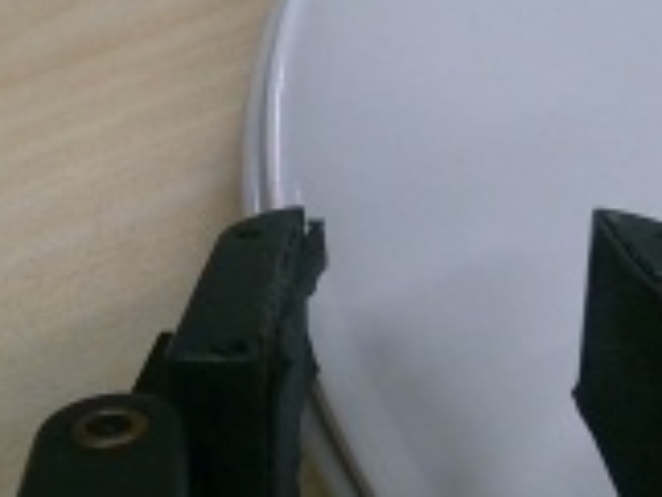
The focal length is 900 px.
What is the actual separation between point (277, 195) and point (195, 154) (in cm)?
4.5

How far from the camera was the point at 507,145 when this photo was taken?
165 millimetres

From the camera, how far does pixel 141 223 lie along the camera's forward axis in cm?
15.0

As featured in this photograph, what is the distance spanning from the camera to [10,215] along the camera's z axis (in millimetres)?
145

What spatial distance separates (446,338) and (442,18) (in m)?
0.065

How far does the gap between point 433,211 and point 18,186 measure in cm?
6.8

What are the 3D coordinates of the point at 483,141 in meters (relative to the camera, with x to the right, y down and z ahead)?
(0.028, -0.020, 0.163)

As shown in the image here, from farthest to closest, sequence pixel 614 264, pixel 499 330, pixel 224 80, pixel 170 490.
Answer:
pixel 224 80 > pixel 499 330 > pixel 614 264 > pixel 170 490

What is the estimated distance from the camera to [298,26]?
0.138m

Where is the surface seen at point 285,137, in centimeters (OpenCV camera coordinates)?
(-0.6, -1.5, 12.4)

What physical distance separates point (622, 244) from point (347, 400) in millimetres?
37

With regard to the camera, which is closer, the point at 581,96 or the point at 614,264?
the point at 614,264

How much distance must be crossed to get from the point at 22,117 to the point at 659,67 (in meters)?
0.127

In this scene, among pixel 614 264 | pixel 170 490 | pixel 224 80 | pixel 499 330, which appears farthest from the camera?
pixel 224 80

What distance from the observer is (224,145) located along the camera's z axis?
0.527 feet

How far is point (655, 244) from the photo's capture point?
0.087m

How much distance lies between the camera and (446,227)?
14.8 cm

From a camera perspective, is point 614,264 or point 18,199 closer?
point 614,264

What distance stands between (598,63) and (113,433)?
5.52 inches

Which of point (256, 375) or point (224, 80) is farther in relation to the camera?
point (224, 80)

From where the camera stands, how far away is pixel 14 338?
0.449ft

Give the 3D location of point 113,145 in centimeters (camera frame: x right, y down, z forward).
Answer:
(-3.7, -1.8, 15.5)

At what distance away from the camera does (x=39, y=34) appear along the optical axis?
6.35 inches
